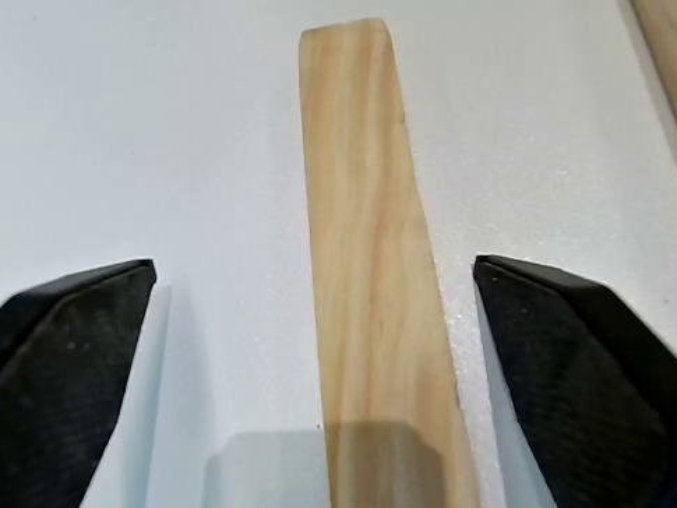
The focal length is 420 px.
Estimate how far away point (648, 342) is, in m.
0.06
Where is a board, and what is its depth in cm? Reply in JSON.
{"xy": [399, 464], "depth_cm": 8.6}
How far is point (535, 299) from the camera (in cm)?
7.5
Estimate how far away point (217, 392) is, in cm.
10.4
